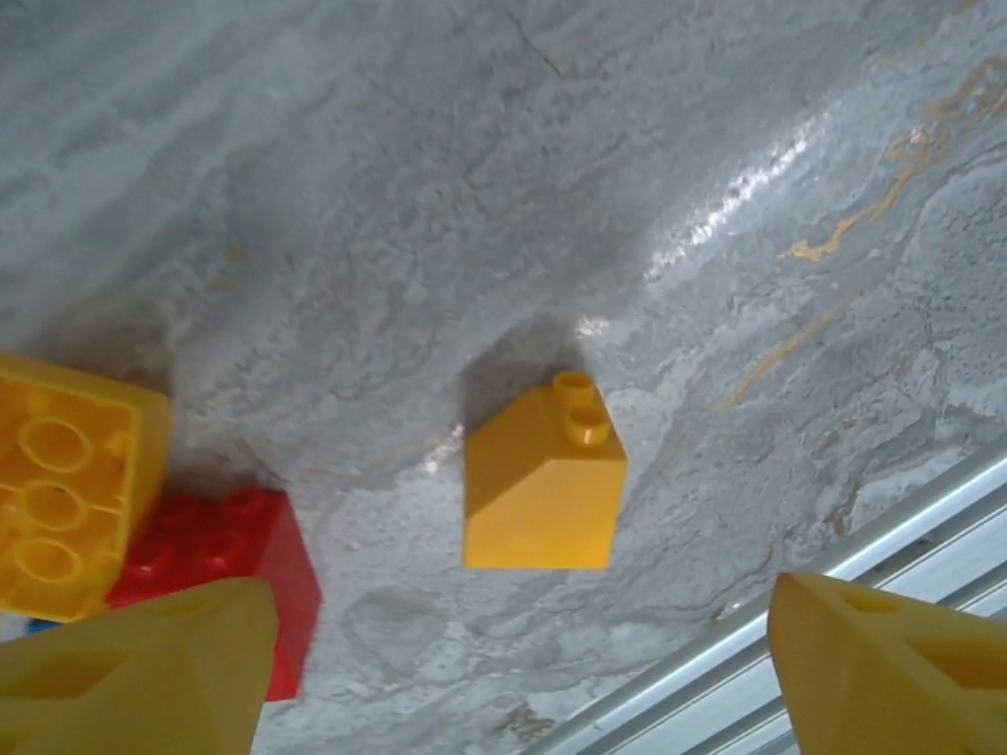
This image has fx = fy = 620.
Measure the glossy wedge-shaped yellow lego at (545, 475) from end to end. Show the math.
Actual span ≈ 4.1 cm
Opposite edges: (545, 386), (545, 568)
Span in the image = 568 − 386 = 182 px
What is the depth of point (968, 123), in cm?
12.7
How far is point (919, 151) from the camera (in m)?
0.129
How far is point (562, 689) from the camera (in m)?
0.198
